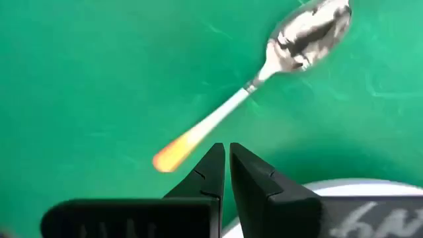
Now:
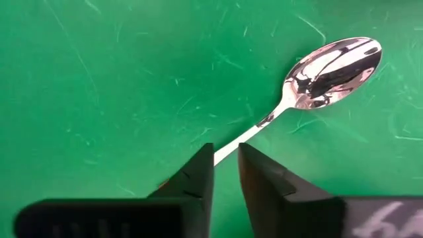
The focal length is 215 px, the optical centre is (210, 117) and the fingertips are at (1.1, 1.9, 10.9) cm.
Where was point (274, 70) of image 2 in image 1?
[257, 34]
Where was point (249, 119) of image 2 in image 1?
[238, 84]
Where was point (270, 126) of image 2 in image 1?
[258, 91]
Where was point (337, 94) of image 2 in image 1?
[316, 54]
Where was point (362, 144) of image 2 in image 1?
[343, 103]
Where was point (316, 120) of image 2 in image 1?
[300, 82]
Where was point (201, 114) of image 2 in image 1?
[194, 82]
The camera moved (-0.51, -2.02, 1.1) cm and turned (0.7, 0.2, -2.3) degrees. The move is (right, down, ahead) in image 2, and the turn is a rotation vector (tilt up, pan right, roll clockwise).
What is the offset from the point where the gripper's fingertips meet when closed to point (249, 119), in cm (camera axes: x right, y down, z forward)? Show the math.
In image 1: (238, 84)
Lens distortion: small
Corrected for the turn = (238, 84) rotated by (-0.7, -0.2, 2.3) degrees = (238, 88)
Shift in y = 88 − 119 = -31 px
Pixels from centre = 88 − 117 = -29 px
Depth = (focal length × move down − pixels from centre × move ahead) ÷ shift = (215 × (-2.02) − (-29) × 1.1) ÷ (-31) = (-434.3 − (-31.9)) ÷ (-31) = -402.4 ÷ (-31) = 13.0 cm
Right of the camera = (x − centre x) × depth ÷ focal length = (249 − 210) × 13.0 ÷ 215 = 2.4 cm
Down from the camera = (y − centre y) × depth ÷ focal length = (119 − 117) × 13.0 ÷ 215 = 0.1 cm
Offset = (right, down, depth) − fingertips = (2.4, 0.1, 13.0) − (1.1, 1.9, 10.9) = (1.3, -1.8, 2.1) cm
Between the fingers? no
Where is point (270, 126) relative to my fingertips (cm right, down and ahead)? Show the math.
In image 1: (258, 91)
Lens distortion: small
Corrected for the turn = (258, 91) rotated by (-0.7, -0.2, 2.3) degrees = (258, 96)
Shift in y = 96 − 126 = -30 px
Pixels from centre = 96 − 117 = -21 px
Depth = (focal length × move down − pixels from centre × move ahead) ÷ shift = (215 × (-2.02) − (-21) × 1.1) ÷ (-30) = (-434.3 − (-23.1)) ÷ (-30) = -411.2 ÷ (-30) = 13.7 cm
Right of the camera = (x − centre x) × depth ÷ focal length = (270 − 210) × 13.7 ÷ 215 = 3.8 cm
Down from the camera = (y − centre y) × depth ÷ focal length = (126 − 117) × 13.7 ÷ 215 = 0.6 cm
Offset = (right, down, depth) − fingertips = (3.8, 0.6, 13.7) − (1.1, 1.9, 10.9) = (2.7, -1.3, 2.8) cm
Between the fingers? no
